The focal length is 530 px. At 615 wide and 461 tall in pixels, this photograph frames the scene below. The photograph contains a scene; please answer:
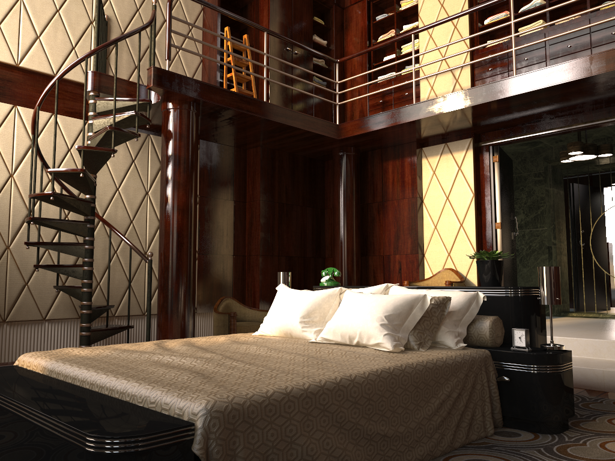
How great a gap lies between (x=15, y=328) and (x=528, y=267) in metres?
5.52

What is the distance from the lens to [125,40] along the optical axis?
5.15 metres

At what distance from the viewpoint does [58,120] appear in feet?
15.2

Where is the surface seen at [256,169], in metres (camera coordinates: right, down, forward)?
(-0.57, -0.68, 5.97)

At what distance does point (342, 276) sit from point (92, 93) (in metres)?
3.10

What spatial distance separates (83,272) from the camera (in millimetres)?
4138

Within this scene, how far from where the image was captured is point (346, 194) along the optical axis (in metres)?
5.95

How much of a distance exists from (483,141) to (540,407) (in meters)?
3.56

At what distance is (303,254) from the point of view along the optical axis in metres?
6.32

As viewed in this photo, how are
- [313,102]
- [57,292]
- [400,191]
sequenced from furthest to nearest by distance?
[313,102], [400,191], [57,292]

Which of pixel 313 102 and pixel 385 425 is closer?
pixel 385 425

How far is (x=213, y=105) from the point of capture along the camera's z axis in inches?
180

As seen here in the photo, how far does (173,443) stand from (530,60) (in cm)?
499

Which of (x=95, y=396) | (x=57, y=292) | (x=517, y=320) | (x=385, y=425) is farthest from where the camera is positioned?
(x=57, y=292)

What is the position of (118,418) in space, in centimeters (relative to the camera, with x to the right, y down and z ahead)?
(-50, 50, 142)

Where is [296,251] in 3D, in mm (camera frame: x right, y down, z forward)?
(-123, 250, 6244)

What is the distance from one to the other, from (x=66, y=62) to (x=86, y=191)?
1.38 m

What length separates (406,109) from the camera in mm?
5090

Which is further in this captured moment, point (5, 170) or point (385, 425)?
point (5, 170)

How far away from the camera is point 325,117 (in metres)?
6.47

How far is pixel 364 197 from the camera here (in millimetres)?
6207

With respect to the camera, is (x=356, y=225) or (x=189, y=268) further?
(x=356, y=225)

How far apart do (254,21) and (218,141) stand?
1.48 meters
